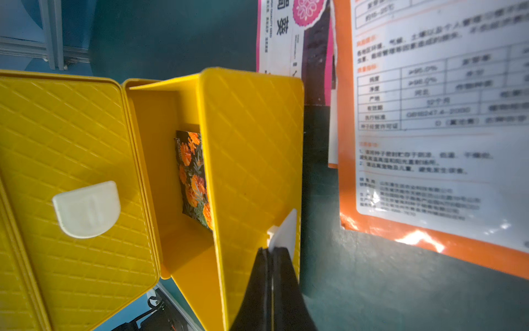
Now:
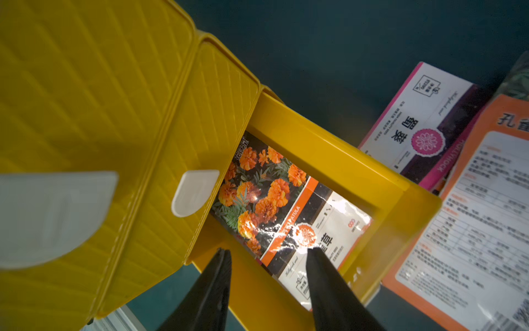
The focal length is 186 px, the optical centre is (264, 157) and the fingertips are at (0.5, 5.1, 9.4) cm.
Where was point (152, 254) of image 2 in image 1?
[91, 281]
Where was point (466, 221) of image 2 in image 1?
[393, 65]
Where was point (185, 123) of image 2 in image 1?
[24, 155]
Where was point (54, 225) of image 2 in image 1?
out of view
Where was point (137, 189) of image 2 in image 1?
[5, 229]
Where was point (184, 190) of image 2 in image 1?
[67, 212]
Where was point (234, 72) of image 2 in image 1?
[55, 86]
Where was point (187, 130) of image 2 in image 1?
[32, 159]
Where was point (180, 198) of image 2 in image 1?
[67, 220]
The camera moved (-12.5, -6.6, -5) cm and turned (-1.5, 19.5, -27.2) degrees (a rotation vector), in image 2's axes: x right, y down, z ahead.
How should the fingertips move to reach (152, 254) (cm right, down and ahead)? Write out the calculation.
In image 1: (91, 281)
Lens distortion: small
Without the rotation = (91, 281) rotated by (1.5, -19.5, 27.2) degrees = (-166, 181)
Parallax in x = -166 − 152 = -318 px
Pixels from centre = -166 − 264 = -430 px
Depth = (focal length × move right − pixels from centre × move ahead) ÷ parallax = (186 × (-12.5) − (-430) × (-5)) ÷ (-318) = (-2325 − 2150) ÷ (-318) = -4475 ÷ (-318) = 14.1 cm
Right of the camera ≈ -8.6 cm
Down from the camera ≈ 6.9 cm
Offset = (right, down, depth) − fingertips = (-8.6, 6.9, 14.1) − (0.5, 5.1, 9.4) = (-9.1, 1.8, 4.7) cm
Would closing now pinch that exact spot? no
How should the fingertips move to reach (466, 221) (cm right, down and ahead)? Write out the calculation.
In image 1: (393, 65)
Lens distortion: small
Without the rotation = (393, 65) rotated by (1.5, -19.5, 27.2) degrees = (340, 120)
Parallax in x = 340 − 466 = -126 px
Pixels from centre = 340 − 264 = 76 px
Depth = (focal length × move right − pixels from centre × move ahead) ÷ parallax = (186 × (-12.5) − 76 × (-5)) ÷ (-126) = (-2325 − (-380)) ÷ (-126) = -1945 ÷ (-126) = 15.4 cm
Right of the camera ≈ 16.8 cm
Down from the camera ≈ 5.0 cm
Offset = (right, down, depth) − fingertips = (16.8, 5.0, 15.4) − (0.5, 5.1, 9.4) = (16.3, -0.1, 6.0) cm
Would closing now pinch that exact spot? no
